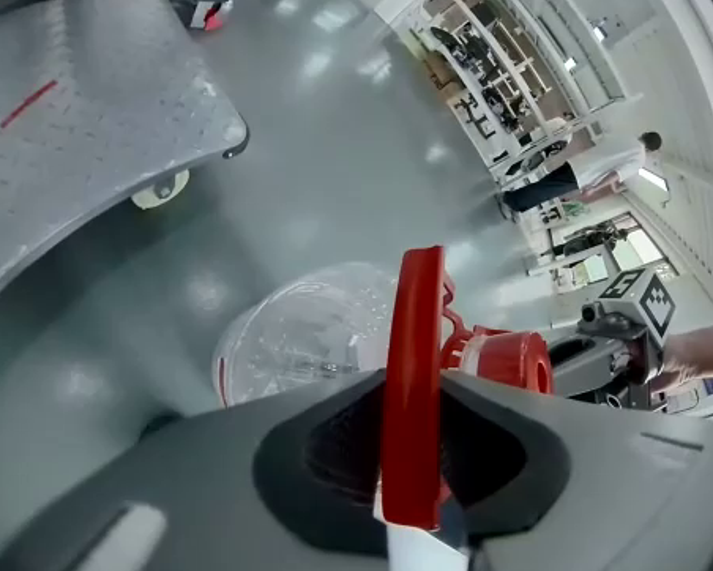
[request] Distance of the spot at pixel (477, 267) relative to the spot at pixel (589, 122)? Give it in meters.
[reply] 1.853
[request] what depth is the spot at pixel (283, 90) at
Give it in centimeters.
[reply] 70.4
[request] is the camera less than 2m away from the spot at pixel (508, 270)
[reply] yes
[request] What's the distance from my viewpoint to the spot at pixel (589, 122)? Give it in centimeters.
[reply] 116.2
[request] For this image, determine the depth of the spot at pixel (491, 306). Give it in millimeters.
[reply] 1233
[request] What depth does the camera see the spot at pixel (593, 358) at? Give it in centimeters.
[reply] 14.9
